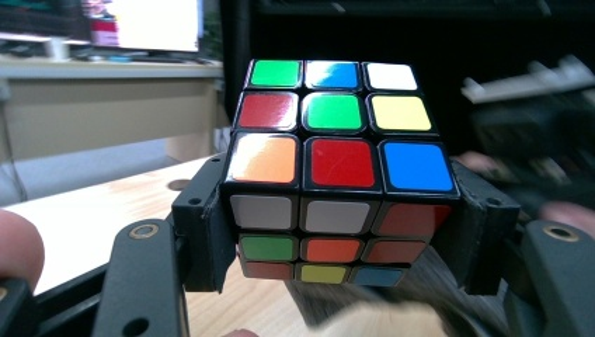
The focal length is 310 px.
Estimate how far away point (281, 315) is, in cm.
29.0
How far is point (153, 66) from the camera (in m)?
1.588
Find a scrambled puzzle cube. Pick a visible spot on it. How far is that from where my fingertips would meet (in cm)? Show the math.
Where the fingertips would meet: at (322, 188), depth ≈ 11.4 cm
Scrambled puzzle cube: at (340, 190), depth ≈ 7.6 cm
Forward = object depth − fingertip depth = 7.6 − 11.4 = -3.8 cm
Right of the fingertips ≈ 0.1 cm
Down from the fingertips ≈ -0.2 cm
Distance = √(forward² + right² + down²) = √((-3.8)² + 0.1² + (-0.2)²) = 3.8 cm
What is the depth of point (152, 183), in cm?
51.9
